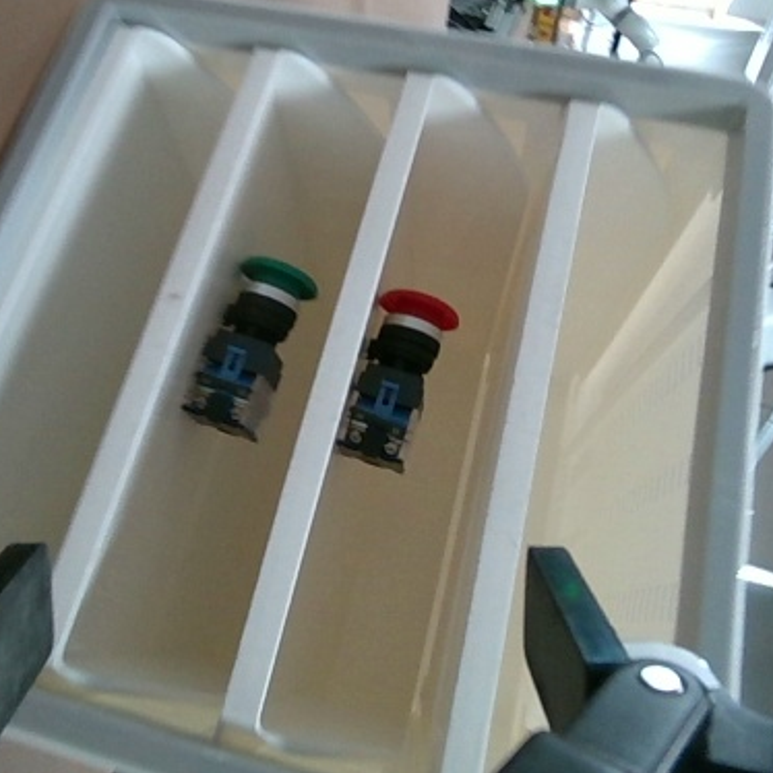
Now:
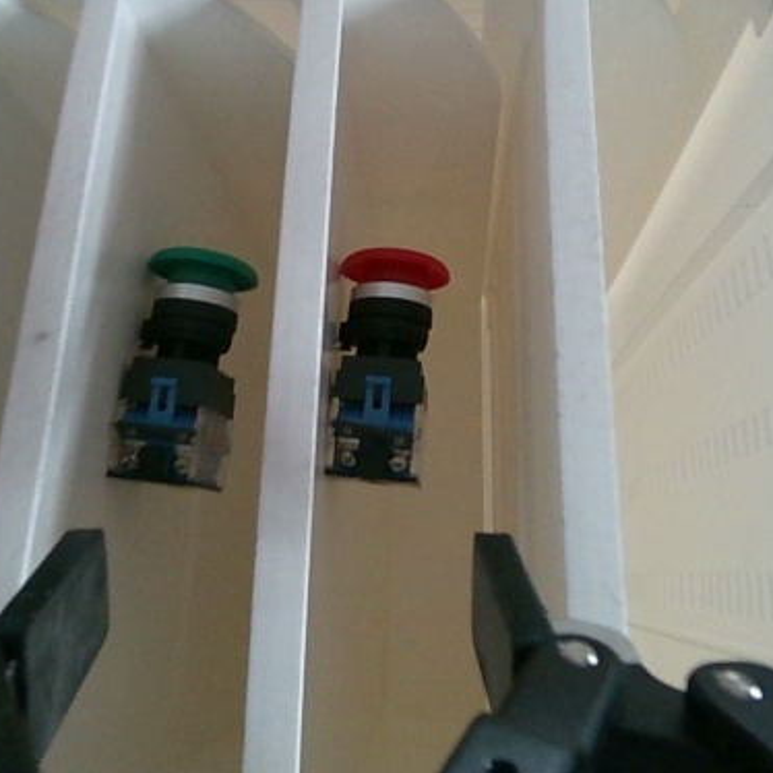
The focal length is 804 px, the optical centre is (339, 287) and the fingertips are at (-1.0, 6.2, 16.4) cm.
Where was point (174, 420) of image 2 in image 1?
[238, 379]
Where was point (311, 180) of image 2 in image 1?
[376, 234]
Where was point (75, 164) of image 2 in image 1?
[218, 185]
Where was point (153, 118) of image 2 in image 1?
[270, 161]
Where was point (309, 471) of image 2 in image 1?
[330, 441]
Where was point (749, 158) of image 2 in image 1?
[691, 288]
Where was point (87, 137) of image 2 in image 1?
[230, 168]
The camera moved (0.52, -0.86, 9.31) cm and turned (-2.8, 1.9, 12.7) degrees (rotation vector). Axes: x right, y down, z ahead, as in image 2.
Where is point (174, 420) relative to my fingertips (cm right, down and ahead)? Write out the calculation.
Match in image 1: (238, 379)
Lens distortion: small
With the camera's turn undone = (238, 379) rotated by (2.8, -1.9, -12.7) degrees = (230, 363)
Disparity in y = 363 - 420 = -57 px
Pixels from centre = 363 - 287 = 76 px
Depth = (focal length × move down - pixels from centre × move ahead) / disparity = (804 × (-0.86) - 76 × 9.31) / (-57) = (-691.44 - 707.56) / (-57) = -1399 / (-57) = 24.5 cm
Right of the camera = (x - centre x) × depth / focal length = (174 - 339) × 24.5 / 804 = -5.0 cm
Down from the camera = (y - centre y) × depth / focal length = (420 - 287) × 24.5 / 804 = 4.1 cm
From the fingertips = (right, down, depth) - fingertips = (-5.0, 4.1, 24.5) - (-1.0, 6.2, 16.4) = (-4.0, -2.1, 8.1) cm
Would the fingertips close on that exact spot? no
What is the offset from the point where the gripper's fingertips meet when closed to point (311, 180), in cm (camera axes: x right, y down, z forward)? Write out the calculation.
Match in image 1: (376, 234)
Lens distortion: small, but the parallax is too slight for a reliable depth
Depth ≈ 21.3 cm
Right of the camera = (x - centre x) × depth / focal length = (311 - 339) × 21.3 / 804 = -0.7 cm
Down from the camera = (y - centre y) × depth / focal length = (180 - 287) × 21.3 / 804 = -2.8 cm
From the fingertips = (right, down, depth) - fingertips = (-0.7, -2.8, 21.3) - (-1.0, 6.2, 16.4) = (0.3, -9.0, 4.9) cm
Would the fingertips close on that exact spot? no
